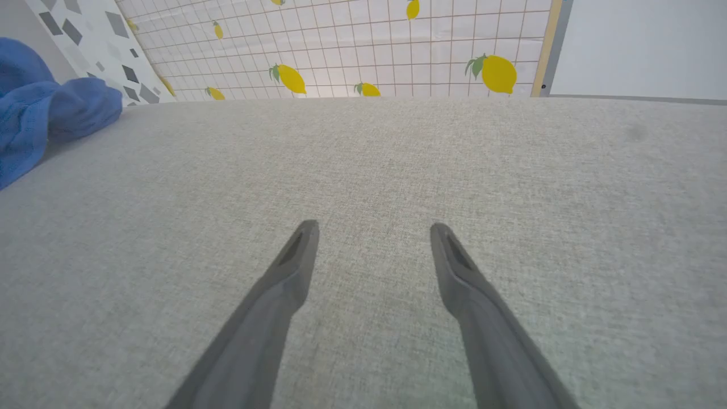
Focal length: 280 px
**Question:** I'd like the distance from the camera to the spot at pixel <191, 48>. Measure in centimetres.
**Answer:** 89.7 centimetres.

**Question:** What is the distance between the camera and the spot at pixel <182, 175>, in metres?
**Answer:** 0.209 metres.

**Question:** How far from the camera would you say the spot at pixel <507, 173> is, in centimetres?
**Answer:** 16.5 centimetres.

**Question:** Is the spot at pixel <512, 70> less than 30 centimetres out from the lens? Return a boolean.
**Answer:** False

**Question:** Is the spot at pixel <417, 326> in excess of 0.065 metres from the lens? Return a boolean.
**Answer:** True

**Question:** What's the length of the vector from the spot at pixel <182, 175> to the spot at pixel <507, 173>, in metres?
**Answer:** 0.225 metres.

